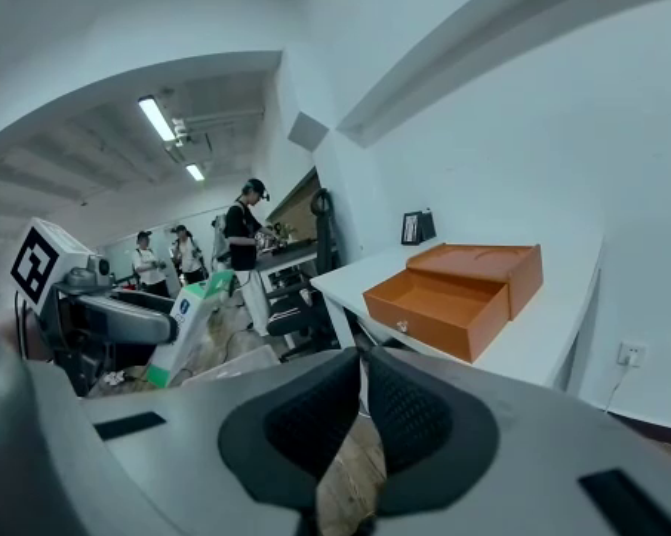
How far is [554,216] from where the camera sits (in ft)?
1.82

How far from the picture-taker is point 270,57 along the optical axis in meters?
1.27

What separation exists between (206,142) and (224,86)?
1634 millimetres

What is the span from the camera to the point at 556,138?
0.45 meters

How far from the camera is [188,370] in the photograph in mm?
2255

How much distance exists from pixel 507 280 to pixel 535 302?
0.12 m

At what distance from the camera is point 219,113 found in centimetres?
322.7

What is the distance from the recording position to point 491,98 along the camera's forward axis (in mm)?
580

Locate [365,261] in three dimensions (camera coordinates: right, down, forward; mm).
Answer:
(138, -30, 1041)

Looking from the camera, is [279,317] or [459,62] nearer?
[459,62]

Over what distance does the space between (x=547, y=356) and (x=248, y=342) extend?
112.18 inches

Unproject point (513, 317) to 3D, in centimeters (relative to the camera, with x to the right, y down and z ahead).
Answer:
(31.2, 9.8, 32.9)

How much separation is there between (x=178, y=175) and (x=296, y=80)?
601.7 cm

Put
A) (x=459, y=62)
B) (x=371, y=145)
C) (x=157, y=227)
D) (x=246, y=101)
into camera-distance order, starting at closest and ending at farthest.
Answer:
(x=459, y=62)
(x=371, y=145)
(x=246, y=101)
(x=157, y=227)

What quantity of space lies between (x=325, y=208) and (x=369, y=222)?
15.73 inches

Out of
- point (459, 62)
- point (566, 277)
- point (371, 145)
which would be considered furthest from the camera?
point (371, 145)

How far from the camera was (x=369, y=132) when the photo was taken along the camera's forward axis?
1300 mm

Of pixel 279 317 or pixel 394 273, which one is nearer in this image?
pixel 394 273

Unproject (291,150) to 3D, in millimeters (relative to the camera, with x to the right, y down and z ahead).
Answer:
(-593, -1477, 2591)

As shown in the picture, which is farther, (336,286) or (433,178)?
(433,178)

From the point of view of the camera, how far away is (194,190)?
558.1 centimetres

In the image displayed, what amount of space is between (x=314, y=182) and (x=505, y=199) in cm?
212.7

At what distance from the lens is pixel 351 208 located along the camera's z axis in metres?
1.43
